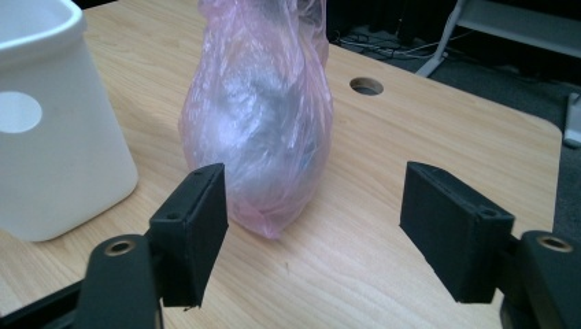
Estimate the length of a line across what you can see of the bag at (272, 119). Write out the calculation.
Real size ≈ 11.9 cm
Opposite edges: (180, 119), (332, 119)
Size in pixels = 332 − 180 = 152 px
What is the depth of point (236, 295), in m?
0.226
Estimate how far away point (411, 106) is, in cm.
40.9
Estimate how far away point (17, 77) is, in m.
0.162
